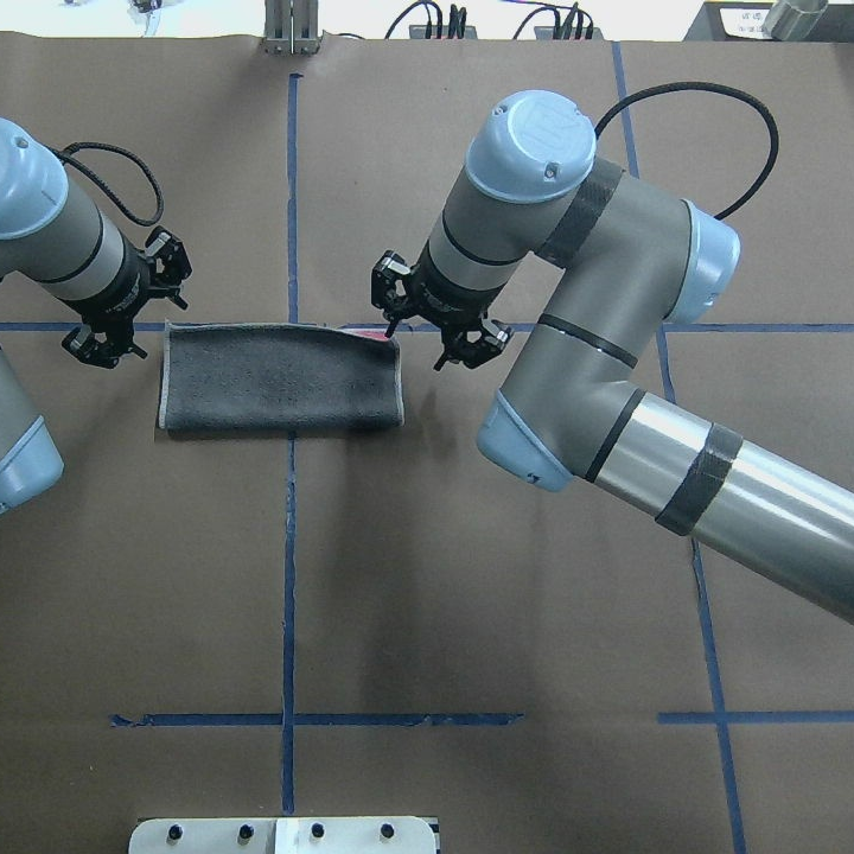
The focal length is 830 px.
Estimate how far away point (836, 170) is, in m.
0.979
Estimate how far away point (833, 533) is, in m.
0.511
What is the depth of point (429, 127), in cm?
98.9
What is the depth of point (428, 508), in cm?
82.7
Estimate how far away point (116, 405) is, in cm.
86.5
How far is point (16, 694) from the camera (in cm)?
76.3
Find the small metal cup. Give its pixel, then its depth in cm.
(786, 20), 108.1 cm
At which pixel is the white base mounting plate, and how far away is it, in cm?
(215, 834), 70.6 cm
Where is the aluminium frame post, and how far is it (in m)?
(291, 26), 0.989 m
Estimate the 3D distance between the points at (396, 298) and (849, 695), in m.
0.559
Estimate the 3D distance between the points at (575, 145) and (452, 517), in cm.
39.7
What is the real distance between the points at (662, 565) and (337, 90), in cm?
66.2
